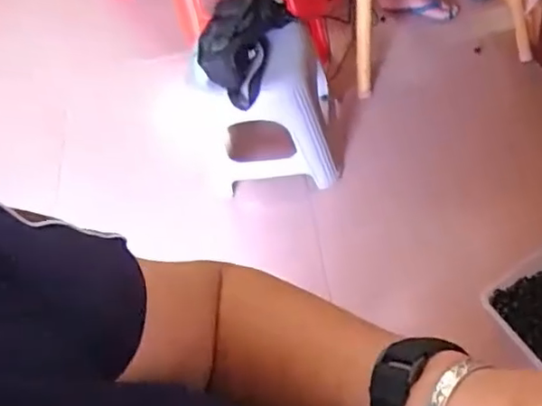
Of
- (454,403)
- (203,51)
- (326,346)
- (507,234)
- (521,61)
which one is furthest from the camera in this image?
(507,234)

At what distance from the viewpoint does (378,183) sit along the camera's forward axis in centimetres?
182.8

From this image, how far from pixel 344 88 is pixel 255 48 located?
1.532 ft

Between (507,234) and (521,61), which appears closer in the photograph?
(521,61)

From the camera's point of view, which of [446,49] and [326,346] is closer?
[326,346]

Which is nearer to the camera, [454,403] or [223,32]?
[454,403]

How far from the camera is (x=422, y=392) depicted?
0.248 meters

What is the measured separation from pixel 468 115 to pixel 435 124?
10.4cm

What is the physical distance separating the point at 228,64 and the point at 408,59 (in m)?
0.652

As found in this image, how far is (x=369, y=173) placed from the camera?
1.812m

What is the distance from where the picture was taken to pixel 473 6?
1630 mm

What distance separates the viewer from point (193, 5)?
5.883 ft

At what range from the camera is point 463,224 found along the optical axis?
1.749m

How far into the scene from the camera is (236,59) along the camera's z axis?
1.227 meters

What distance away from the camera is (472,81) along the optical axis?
1.620 metres

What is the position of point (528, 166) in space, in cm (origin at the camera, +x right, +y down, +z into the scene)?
(79.5, -11.4, 163.9)

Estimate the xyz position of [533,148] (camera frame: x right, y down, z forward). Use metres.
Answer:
(0.802, -0.169, 1.623)

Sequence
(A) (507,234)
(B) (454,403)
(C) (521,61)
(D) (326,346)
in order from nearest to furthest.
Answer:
(B) (454,403) < (D) (326,346) < (C) (521,61) < (A) (507,234)

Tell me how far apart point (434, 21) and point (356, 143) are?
443mm

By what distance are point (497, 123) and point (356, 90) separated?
45.2 cm

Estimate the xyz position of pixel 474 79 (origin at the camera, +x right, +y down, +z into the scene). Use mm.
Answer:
(610, -371, 1615)

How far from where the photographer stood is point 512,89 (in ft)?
5.203

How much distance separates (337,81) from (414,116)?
0.283 metres
